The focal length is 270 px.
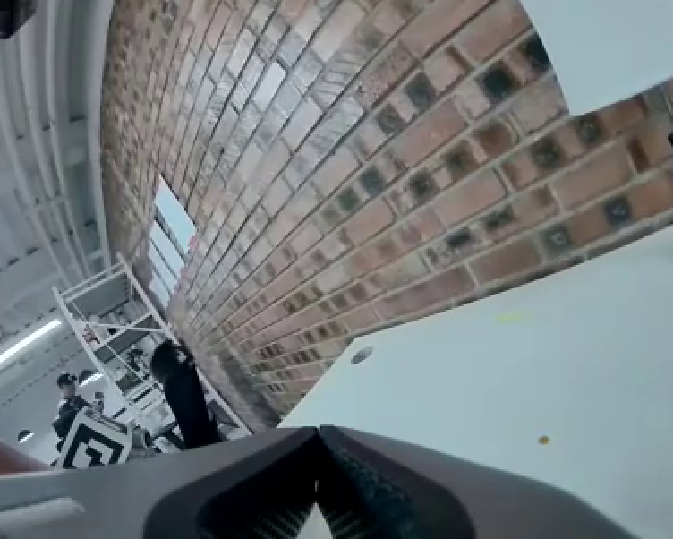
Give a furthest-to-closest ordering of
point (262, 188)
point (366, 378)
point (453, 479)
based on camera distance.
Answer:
point (262, 188) > point (366, 378) > point (453, 479)

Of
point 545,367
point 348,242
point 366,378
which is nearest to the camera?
point 545,367

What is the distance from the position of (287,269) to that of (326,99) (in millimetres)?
447

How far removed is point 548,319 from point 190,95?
0.976 metres

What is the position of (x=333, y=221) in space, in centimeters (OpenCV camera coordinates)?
(-0.5, -10.7, 59.3)

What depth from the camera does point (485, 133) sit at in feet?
1.187

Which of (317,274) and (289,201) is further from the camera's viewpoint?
(317,274)

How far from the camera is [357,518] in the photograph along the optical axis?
0.070 metres

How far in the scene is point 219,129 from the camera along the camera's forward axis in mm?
666

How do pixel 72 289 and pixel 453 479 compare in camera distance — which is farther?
pixel 72 289

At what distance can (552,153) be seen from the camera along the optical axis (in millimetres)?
318

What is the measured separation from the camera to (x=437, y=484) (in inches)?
2.27

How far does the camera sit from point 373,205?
20.60 inches

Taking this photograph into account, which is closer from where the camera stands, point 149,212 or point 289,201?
point 289,201

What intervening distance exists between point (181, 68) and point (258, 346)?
104.9 centimetres

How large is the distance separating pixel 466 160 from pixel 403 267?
0.772 feet

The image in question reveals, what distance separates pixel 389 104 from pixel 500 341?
0.404 meters

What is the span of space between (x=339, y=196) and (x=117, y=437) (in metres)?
0.534

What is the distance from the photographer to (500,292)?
1.458ft

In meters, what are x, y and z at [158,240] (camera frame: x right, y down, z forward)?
(-0.940, -0.169, 1.262)

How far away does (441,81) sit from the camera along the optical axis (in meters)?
0.361

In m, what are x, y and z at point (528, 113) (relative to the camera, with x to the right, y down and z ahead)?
(0.271, -0.223, 0.315)

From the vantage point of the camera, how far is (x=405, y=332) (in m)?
0.545
